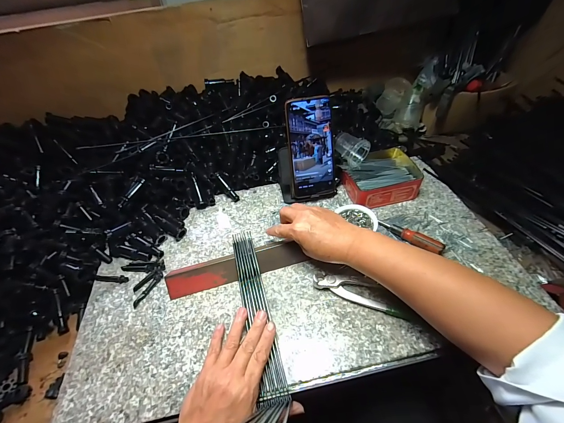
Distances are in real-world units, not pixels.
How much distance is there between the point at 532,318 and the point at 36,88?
2.932ft

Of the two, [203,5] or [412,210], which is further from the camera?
[203,5]

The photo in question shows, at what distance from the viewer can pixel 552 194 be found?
40.8 cm

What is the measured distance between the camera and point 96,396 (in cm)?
31.9

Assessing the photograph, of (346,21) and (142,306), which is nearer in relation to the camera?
(142,306)

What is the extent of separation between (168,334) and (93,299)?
148 mm

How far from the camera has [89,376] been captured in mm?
334

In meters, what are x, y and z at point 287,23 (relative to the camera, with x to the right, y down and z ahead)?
(0.012, -0.405, 0.567)

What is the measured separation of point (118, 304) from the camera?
398 millimetres

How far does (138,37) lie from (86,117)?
0.23 m

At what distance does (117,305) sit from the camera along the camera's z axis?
0.40 m

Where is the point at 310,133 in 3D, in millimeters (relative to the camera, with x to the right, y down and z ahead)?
(48, -132, 447)

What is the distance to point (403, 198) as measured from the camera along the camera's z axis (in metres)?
0.48

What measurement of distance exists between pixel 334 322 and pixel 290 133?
0.30 metres

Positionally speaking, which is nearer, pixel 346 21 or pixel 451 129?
pixel 346 21

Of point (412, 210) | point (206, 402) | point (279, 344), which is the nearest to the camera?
point (206, 402)

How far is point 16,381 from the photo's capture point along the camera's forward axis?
35.5cm

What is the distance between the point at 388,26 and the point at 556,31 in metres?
0.38

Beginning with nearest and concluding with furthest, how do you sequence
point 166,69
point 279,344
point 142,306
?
point 279,344, point 142,306, point 166,69

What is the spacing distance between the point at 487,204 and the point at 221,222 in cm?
47.1

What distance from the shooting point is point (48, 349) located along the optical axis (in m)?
0.39

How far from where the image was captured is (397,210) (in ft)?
1.55

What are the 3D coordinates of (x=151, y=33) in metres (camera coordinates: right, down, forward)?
(-0.262, -0.358, 0.529)
